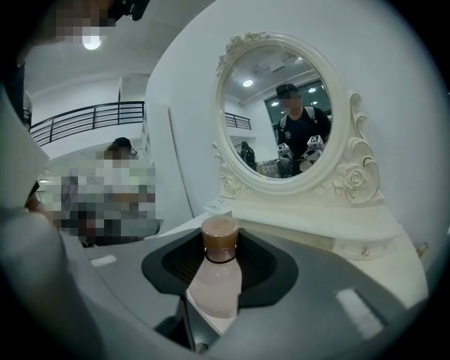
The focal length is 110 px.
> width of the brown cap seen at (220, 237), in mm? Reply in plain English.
The width across the brown cap seen at (220, 237) works out to 30 mm.
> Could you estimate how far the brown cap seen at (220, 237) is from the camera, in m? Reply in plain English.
The estimated depth of the brown cap seen at (220, 237) from the camera is 0.079 m.
